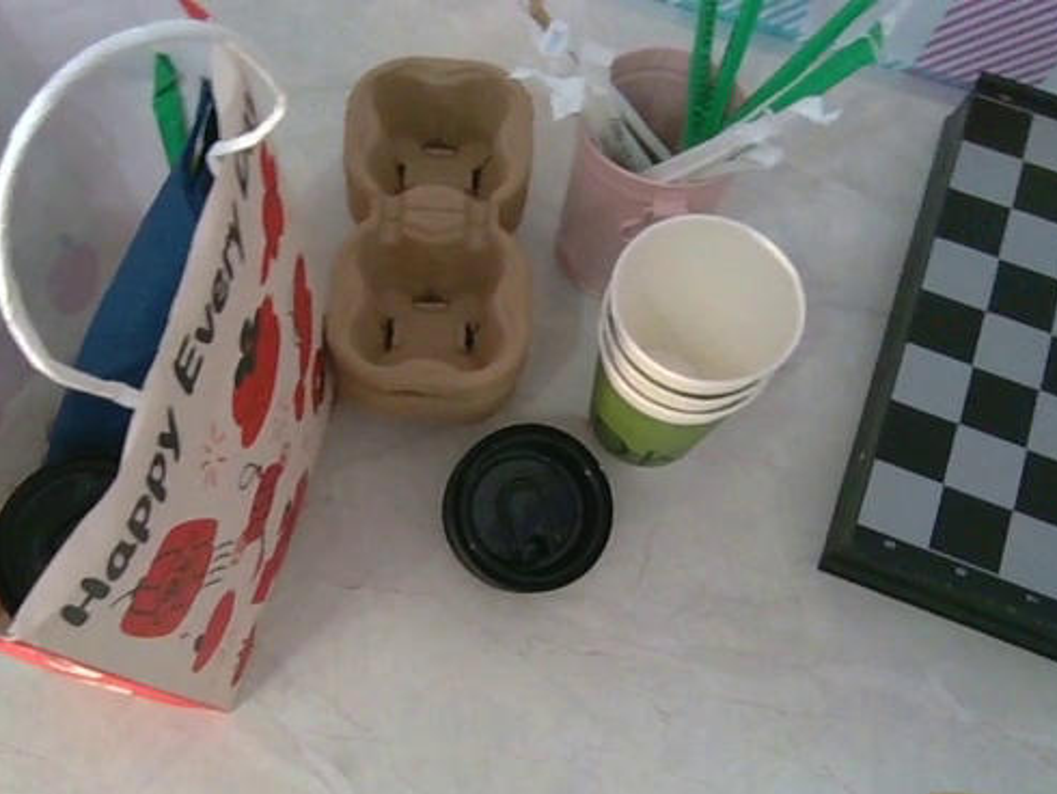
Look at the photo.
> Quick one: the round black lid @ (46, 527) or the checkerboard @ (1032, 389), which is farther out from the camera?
checkerboard
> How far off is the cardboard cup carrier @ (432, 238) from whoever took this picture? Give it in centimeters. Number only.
46
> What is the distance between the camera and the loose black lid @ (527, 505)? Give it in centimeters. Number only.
47
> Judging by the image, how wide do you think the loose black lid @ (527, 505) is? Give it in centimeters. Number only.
9
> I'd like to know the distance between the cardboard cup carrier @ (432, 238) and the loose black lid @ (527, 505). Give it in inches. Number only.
6
